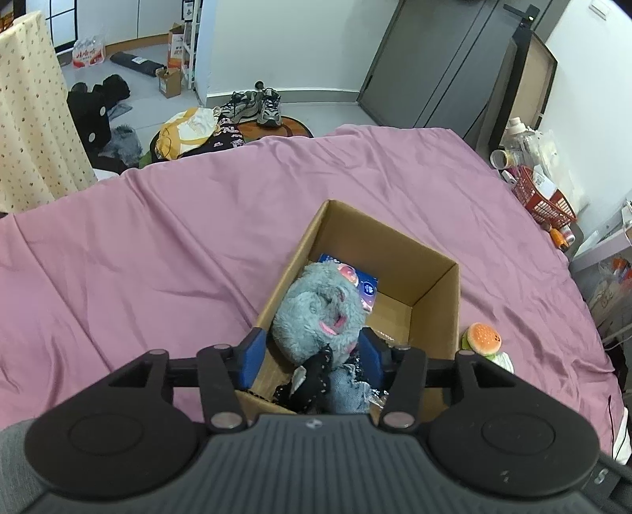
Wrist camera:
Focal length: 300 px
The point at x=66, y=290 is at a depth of 9.3 in.
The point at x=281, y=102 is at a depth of 51.1 in.
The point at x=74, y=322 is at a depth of 8.8 in.
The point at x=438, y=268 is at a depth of 11.0 in.
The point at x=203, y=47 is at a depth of 37.8 in.
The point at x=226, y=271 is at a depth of 11.8 in.
